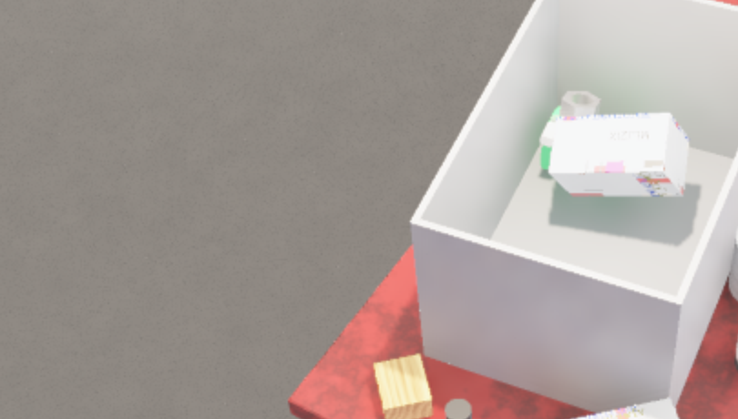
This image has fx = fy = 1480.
### The block seen at (403, 388) is how far from the point at (711, 226), in centimeters? Digits only.
35

### What is the depth value of the block seen at (403, 388), in centimeters? Digits only.
148

### in the picture how much farther away the point at (390, 88) is than the point at (727, 19)
Use centimeters. Digits only.
138

### Need the farther of the point at (713, 133) and the point at (711, 226) from the camera.
point at (713, 133)

